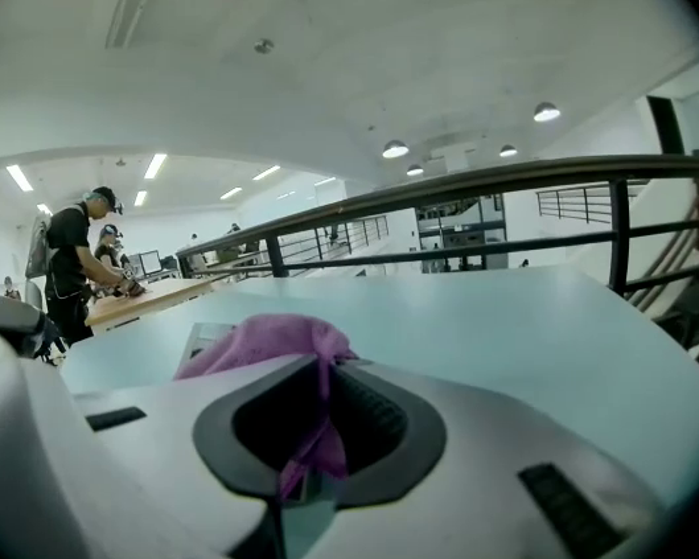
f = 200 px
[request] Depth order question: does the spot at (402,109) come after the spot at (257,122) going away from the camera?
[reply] Yes.
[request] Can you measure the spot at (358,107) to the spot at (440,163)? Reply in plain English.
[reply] The real-world distance between the spot at (358,107) and the spot at (440,163) is approximately 330 centimeters.
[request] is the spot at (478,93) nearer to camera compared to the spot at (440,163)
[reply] Yes.
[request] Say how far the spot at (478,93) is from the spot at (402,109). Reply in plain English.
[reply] A straight line from the spot at (478,93) to the spot at (402,109) would be 153 centimeters long.
